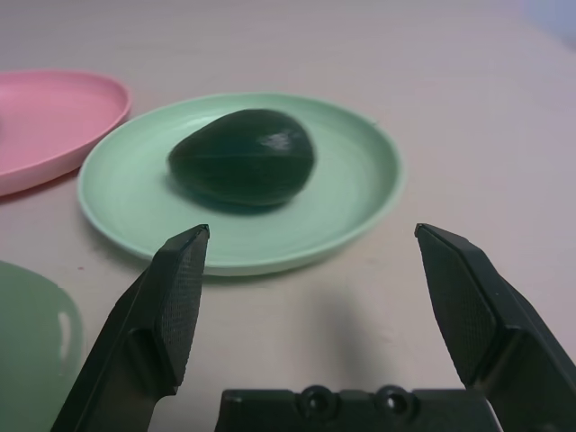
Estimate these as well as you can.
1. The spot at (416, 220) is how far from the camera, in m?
0.204 m
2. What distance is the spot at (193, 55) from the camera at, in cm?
43.3 cm
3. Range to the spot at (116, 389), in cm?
7.0 cm
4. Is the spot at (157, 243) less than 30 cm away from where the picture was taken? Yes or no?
Yes
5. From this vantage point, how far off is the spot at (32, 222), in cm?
20.2 cm
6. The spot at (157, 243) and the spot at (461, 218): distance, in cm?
17.0 cm
